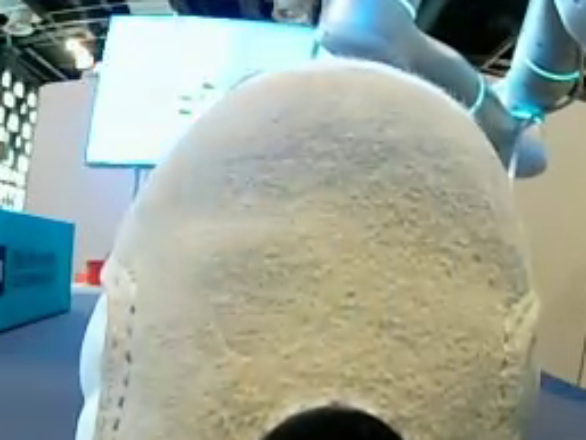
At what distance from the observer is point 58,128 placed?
2226mm

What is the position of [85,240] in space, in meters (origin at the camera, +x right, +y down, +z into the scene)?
(-0.951, 0.061, 2.086)

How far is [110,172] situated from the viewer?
6.954 ft

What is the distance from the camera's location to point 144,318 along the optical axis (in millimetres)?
63

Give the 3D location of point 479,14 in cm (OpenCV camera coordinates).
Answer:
(212.3, -251.4, 501.8)

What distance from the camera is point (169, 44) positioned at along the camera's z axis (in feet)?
5.86

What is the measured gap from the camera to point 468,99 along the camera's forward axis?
54.1cm

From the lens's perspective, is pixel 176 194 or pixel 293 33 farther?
pixel 293 33

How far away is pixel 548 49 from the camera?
45.0 centimetres

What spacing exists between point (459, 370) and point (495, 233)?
0.070 ft

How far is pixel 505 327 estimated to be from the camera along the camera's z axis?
63mm

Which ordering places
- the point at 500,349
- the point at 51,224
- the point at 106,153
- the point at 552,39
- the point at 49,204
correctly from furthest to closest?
the point at 49,204 > the point at 106,153 > the point at 51,224 > the point at 552,39 > the point at 500,349

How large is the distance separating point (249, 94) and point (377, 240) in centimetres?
2.9

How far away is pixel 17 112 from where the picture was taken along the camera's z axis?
572.0 cm

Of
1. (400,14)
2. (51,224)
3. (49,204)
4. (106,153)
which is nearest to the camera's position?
(400,14)

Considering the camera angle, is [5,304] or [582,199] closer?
[5,304]

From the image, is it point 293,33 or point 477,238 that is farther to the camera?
point 293,33

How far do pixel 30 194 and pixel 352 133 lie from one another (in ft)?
8.19

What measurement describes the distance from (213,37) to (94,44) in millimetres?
4816

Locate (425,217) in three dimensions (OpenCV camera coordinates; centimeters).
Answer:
(1.8, -0.1, 6.6)

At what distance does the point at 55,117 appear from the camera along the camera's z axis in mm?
2241

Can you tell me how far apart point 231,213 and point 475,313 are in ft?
0.12

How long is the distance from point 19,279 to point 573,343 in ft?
8.03
